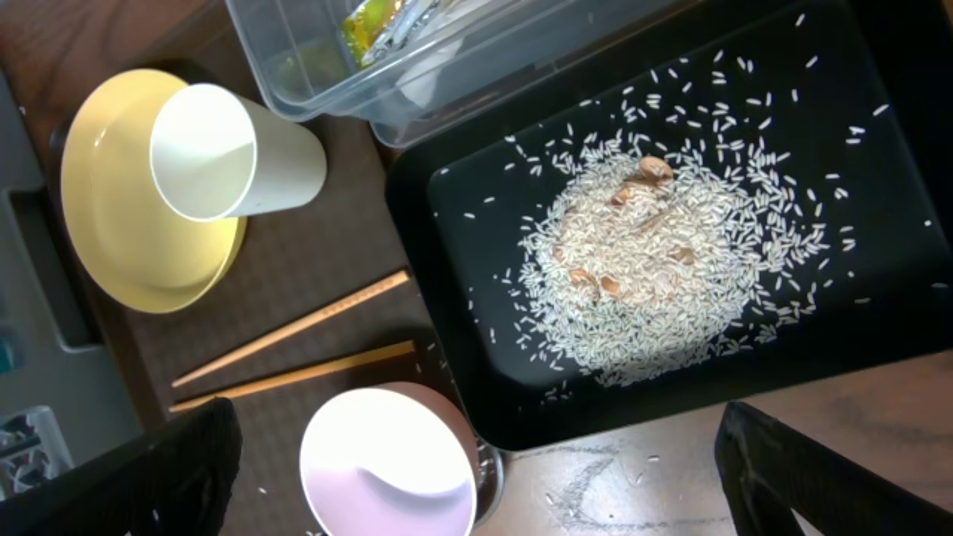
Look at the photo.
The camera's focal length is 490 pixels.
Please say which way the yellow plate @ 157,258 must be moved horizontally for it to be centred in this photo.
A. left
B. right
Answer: B.
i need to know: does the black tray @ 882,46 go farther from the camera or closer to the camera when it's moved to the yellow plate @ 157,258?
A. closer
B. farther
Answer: B.
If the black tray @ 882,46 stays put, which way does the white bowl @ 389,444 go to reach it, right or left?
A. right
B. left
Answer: A.
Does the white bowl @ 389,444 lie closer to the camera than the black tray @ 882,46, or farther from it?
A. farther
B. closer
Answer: A.
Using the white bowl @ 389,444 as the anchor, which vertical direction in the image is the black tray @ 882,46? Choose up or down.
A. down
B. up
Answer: B.
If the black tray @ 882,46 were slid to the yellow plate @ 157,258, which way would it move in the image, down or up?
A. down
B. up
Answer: A.
